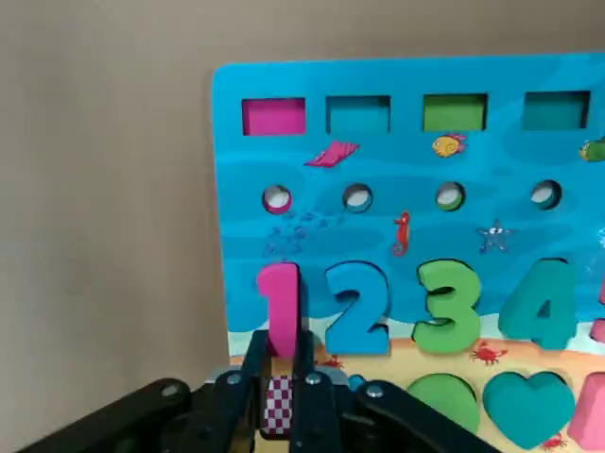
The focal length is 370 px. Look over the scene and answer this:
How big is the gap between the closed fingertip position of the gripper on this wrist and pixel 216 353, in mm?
33

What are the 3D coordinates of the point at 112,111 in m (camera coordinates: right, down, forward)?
(-0.077, -0.048, 0.146)

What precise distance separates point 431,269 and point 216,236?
0.291 feet

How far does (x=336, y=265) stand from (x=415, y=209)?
1.50 inches

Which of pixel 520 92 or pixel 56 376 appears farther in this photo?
pixel 56 376

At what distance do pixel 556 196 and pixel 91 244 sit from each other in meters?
0.193

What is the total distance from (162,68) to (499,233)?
148 mm

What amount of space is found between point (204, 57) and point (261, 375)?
0.391 ft

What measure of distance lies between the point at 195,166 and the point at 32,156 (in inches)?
2.70

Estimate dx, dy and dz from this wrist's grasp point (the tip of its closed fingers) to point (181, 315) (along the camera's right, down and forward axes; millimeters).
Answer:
(-46, -13, 7)

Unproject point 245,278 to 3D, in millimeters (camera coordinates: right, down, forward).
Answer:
(-24, 19, 150)

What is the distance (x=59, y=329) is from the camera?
0.166m

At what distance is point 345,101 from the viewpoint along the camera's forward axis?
5.41 inches

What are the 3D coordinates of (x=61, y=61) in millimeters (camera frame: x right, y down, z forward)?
(-95, -67, 143)

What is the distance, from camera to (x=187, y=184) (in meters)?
0.151

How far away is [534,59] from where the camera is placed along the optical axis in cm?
13.2

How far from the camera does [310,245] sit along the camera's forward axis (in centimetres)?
14.6

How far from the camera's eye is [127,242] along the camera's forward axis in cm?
15.7

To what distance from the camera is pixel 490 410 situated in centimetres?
15.5

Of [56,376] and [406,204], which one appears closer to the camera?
[406,204]

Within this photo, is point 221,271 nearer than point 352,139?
No

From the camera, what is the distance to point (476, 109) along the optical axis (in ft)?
0.450

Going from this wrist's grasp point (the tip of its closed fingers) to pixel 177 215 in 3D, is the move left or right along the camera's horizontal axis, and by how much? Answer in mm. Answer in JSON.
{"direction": "left", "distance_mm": 45}

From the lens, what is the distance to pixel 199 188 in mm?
151

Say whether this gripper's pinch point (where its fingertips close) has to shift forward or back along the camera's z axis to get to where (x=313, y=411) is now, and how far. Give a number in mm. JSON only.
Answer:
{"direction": "back", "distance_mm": 67}
